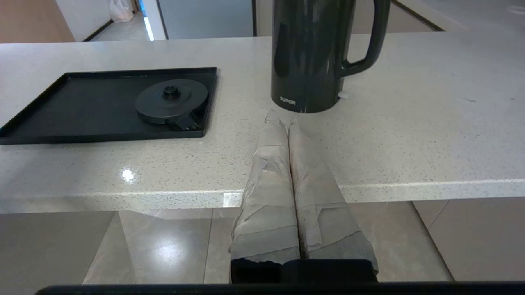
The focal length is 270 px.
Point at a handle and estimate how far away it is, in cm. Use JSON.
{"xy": [352, 68], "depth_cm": 43.8}
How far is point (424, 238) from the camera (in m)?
1.240
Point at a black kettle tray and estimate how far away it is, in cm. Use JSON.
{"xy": [83, 112], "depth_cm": 46.4}
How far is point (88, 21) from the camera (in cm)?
323.0
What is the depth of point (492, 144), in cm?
41.5
